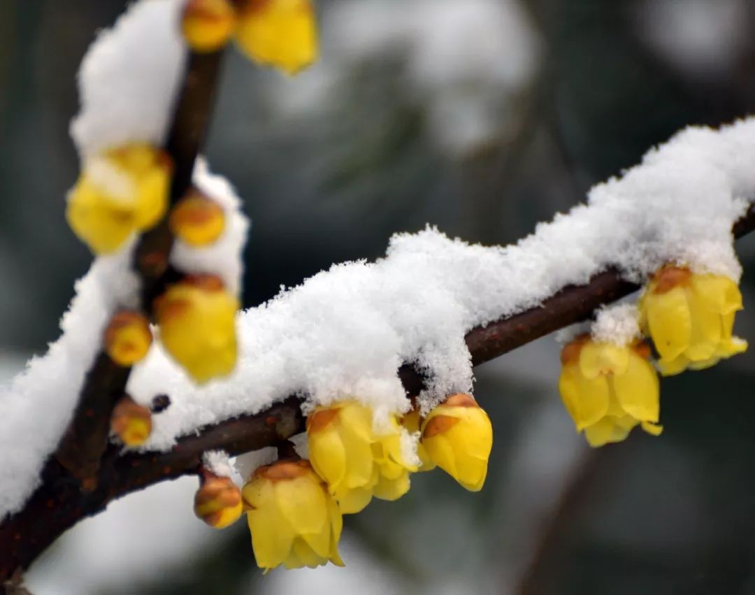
how wide would u say the yellow petal at pixel (669, 321) is
Report lengths in inches.
Answer:
roughly 0.3 inches
How broad is the wintersweet blossom at pixel (356, 454) (inches)?
Answer:
roughly 0.7 inches
how long the cluster of yellow flowers at pixel (349, 475) is (inches)?
Answer:
roughly 1.8 inches
For my lab report, what is the width of the yellow flower bud at pixel (609, 389) (inches)?
Answer:
roughly 0.7 inches
How far does the yellow petal at pixel (669, 321) lie from the point of view of this shot (inches)?
Answer:
roughly 8.9 inches
